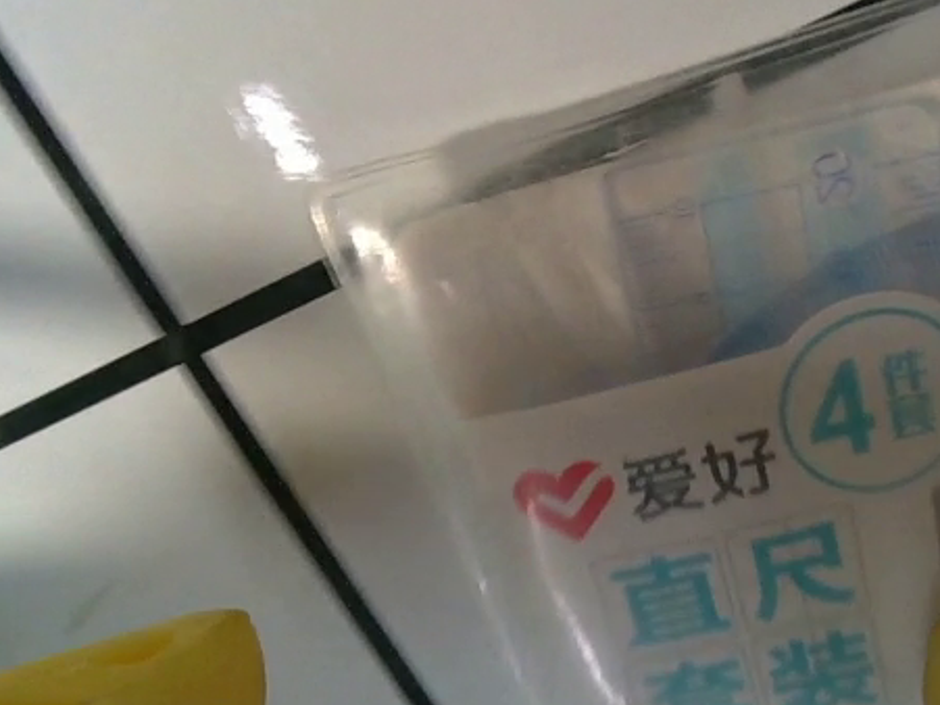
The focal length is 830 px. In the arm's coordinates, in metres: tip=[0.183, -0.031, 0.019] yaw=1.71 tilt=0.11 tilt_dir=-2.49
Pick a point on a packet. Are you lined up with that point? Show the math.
Packet: at (749, 539)
Going straight down, the gripper lands at: (594, 583)
Error right in the picture ≈ 0.019 m
Error up in the picture ≈ 0.006 m
Picture right, in the arm's axes = (cos(yaw), sin(yaw)) = (cos(1.71), sin(1.71)) = (-0.139, 0.990)
Picture up, in the arm's axes = (-sin(yaw), cos(yaw)) = (-0.990, -0.139)
Move = error right × picture right + error up × picture up = 0.019 × (-0.139, 0.990) + 0.006 × (-0.990, -0.139) = (-0.009, 0.018) m
New position = tip + move = (0.183, -0.031) + (-0.009, 0.018) = (0.174, -0.013) m
Distance to move = √((-0.009)² + 0.018²) = 0.02012 m
Lined up (within 0.02 m)? 0.02012 ≥ 0.02, so no
